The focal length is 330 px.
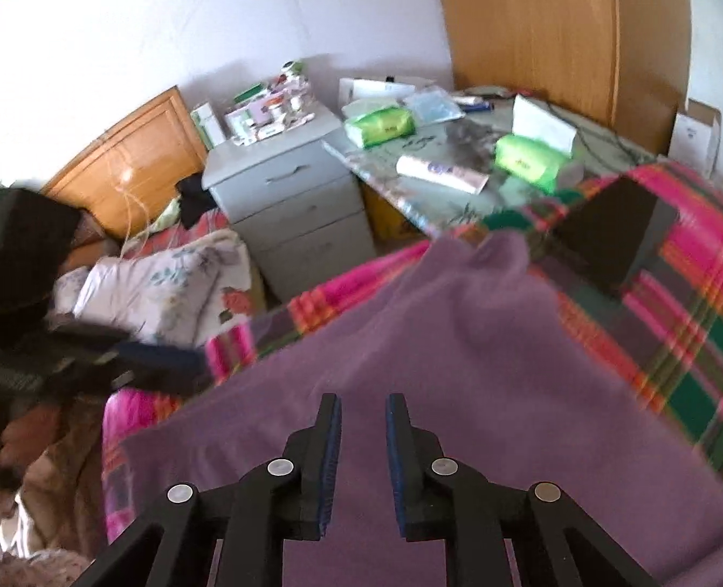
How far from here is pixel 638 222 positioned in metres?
0.216

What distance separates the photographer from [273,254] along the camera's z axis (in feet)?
3.439

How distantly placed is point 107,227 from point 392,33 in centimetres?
138.6

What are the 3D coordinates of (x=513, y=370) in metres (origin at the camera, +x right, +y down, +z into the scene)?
(0.076, 0.038, 0.152)

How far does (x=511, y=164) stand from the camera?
1.657 feet

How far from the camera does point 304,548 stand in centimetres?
12.7

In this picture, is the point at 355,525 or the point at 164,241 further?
the point at 164,241

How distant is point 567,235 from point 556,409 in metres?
0.149

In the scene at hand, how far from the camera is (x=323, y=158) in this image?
874mm

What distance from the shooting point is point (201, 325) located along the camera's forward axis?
0.697 meters

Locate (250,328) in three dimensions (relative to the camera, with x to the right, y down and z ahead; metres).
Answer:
(-0.087, 0.027, 0.249)

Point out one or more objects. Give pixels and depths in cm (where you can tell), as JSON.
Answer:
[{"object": "plaid blanket", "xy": [703, 313]}, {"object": "purple garment", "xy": [449, 378], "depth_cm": 15.5}, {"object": "folding table", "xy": [444, 200], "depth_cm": 50.6}]

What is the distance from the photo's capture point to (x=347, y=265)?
1.181 m

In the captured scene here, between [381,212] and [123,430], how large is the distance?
1.052m

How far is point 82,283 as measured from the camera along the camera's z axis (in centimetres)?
86.6

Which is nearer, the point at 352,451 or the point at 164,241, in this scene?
the point at 352,451

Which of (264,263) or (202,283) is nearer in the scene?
(202,283)
